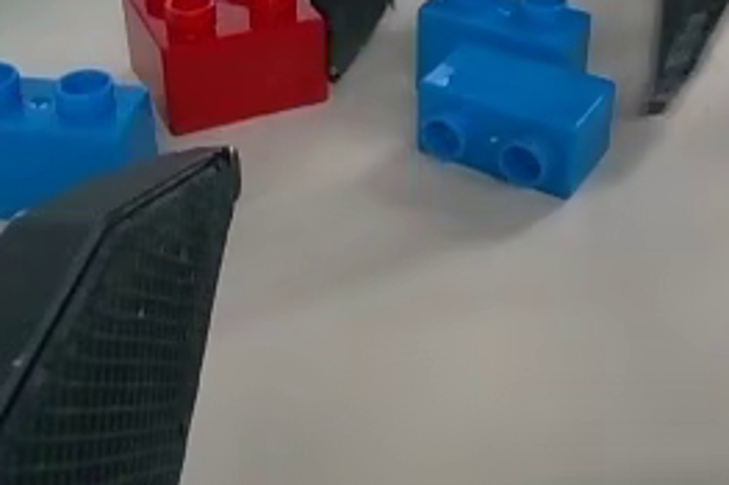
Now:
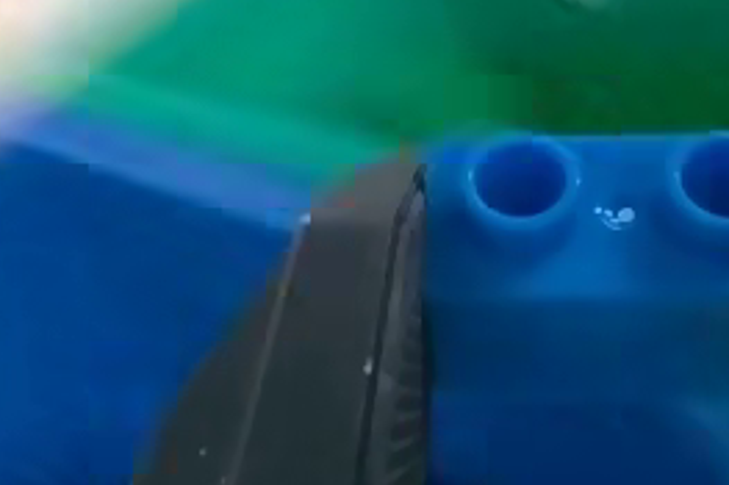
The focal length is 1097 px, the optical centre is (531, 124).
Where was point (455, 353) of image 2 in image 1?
on the gripper
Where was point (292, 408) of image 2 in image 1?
on the gripper
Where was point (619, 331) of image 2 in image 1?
on the gripper
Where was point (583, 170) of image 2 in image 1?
moved
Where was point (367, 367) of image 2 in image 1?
on the gripper
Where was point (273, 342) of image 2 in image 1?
on the gripper
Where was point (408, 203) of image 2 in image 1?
on the gripper
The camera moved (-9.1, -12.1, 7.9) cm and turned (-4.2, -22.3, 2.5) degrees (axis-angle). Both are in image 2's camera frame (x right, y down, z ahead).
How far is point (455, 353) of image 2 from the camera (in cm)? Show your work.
In image 1: it moves with the camera, so can't triangulate
Depth ≈ 9.1 cm
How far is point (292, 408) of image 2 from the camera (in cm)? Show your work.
In image 1: it moves with the camera, so can't triangulate
Depth ≈ 6.4 cm
